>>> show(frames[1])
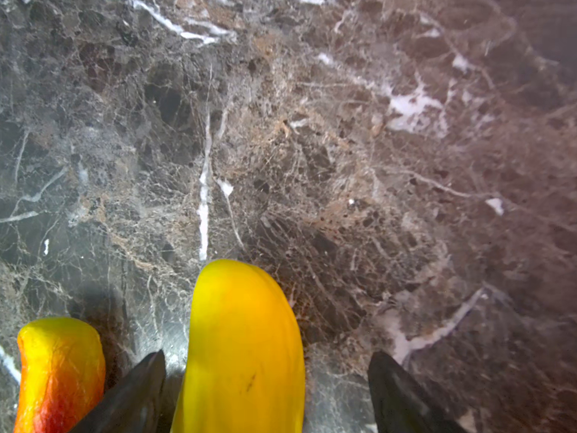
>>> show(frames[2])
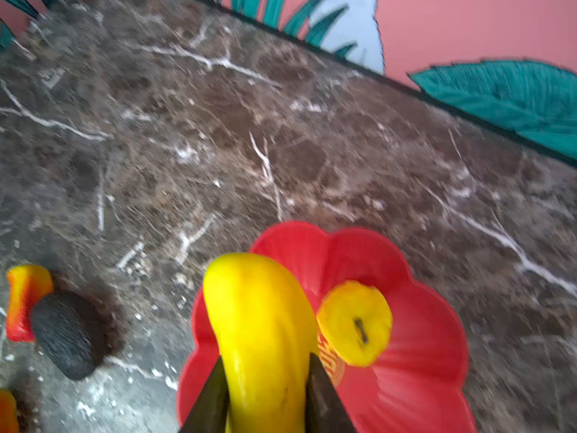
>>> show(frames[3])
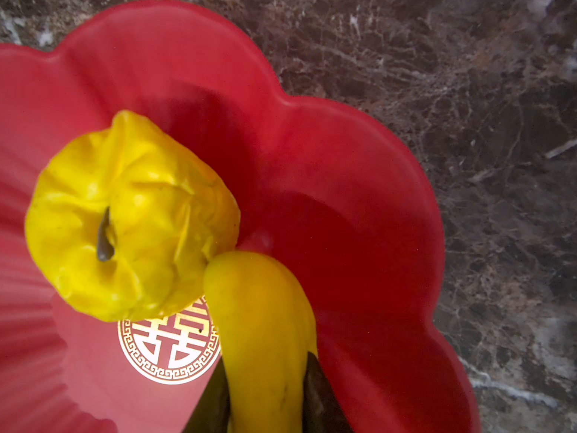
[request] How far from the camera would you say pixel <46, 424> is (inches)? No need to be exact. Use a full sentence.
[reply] Seen from the camera, pixel <46, 424> lies at a depth of 5 inches.
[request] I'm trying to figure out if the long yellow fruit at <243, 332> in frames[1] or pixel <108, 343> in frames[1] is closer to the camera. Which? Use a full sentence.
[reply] Looking at the long yellow fruit at <243, 332> in frames[1] and pixel <108, 343> in frames[1], the camera sits closer to the long yellow fruit at <243, 332> in frames[1].
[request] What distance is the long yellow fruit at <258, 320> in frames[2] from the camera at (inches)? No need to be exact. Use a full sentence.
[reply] The scene depth at the long yellow fruit at <258, 320> in frames[2] is 3 inches.
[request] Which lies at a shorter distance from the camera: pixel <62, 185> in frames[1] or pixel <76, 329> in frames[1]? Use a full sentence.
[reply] Between pixel <62, 185> in frames[1] and pixel <76, 329> in frames[1], the one more in the foreground is pixel <76, 329> in frames[1].
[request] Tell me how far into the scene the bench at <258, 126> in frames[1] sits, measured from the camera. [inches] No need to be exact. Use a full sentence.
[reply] Along the camera's viewing axis, the bench at <258, 126> in frames[1] is 6 inches out.
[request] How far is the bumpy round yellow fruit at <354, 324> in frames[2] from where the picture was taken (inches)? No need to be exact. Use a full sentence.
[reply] Relative to the camera, the bumpy round yellow fruit at <354, 324> in frames[2] sits at a depth of 9 inches.
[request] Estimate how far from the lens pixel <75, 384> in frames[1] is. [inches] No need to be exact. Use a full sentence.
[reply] The distance from the camera to pixel <75, 384> in frames[1] is 4 inches.
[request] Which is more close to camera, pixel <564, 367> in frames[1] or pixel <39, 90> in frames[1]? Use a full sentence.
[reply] Checking pixel <564, 367> in frames[1] against pixel <39, 90> in frames[1], the one with less depth is pixel <564, 367> in frames[1].
